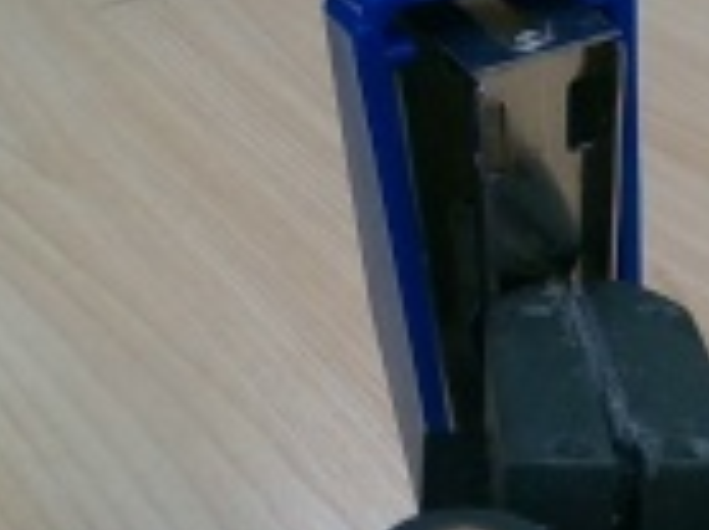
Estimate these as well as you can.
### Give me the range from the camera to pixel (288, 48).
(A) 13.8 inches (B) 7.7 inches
(A)

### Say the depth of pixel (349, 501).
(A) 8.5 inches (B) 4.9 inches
(A)

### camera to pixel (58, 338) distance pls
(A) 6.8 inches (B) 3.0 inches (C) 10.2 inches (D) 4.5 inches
(C)

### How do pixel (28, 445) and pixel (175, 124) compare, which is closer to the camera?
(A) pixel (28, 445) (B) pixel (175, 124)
(A)

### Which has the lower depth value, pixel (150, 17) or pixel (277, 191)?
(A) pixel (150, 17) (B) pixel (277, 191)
(B)

